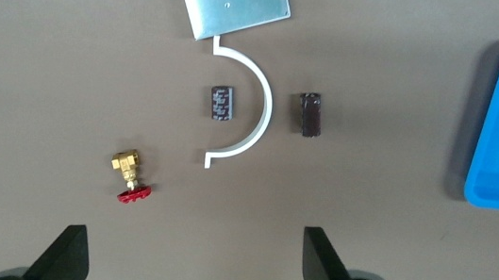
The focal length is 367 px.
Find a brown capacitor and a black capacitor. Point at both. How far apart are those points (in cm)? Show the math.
Brown capacitor: at (310, 113), depth ≈ 52.7 cm
Black capacitor: at (220, 104), depth ≈ 52.3 cm
Offset across the image ≈ 13.1 cm
Depth offset = 52.7 - 52.3 = 0.4 cm
Distance = √(offset across the image² + depth offset²) = √(13.1² + 0.4²) = 13.1 cm
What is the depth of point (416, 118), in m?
0.56
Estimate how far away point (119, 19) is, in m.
0.52
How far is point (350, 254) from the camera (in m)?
0.63
